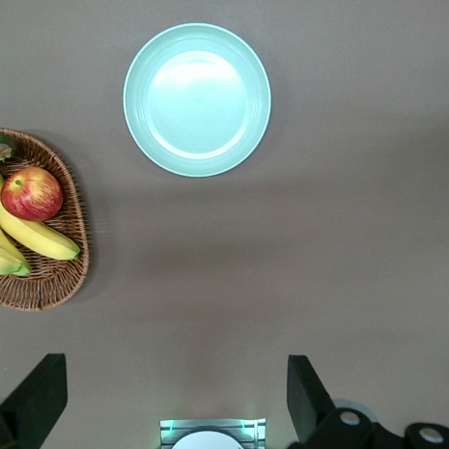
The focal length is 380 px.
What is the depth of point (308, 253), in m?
0.588
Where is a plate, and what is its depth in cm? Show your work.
Pixel: (197, 98)
Endpoints: (197, 23), (197, 176)
Size in the image = 176 - 23 = 153 px
True size ≈ 19.8 cm
Distance from the camera = focal length · true size / size in the image = 380 · 19.8 / 153 = 49.2 cm
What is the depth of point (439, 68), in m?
0.507
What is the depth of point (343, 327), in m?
0.626
